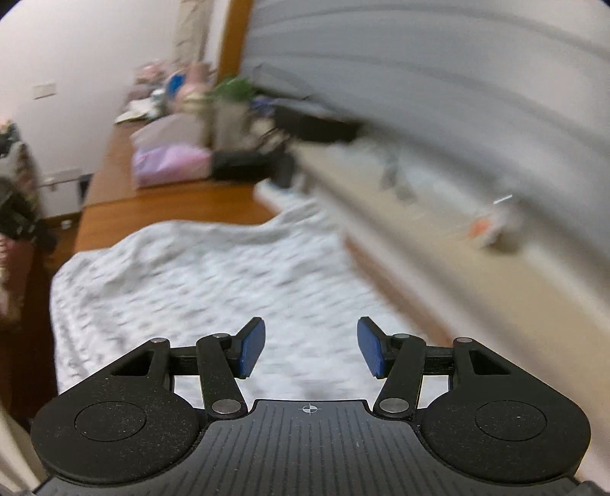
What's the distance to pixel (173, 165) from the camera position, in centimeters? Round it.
50
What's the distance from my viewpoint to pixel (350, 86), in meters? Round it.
0.49
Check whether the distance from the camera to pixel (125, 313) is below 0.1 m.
no
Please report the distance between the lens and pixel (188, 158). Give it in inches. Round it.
20
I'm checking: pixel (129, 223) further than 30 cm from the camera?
yes
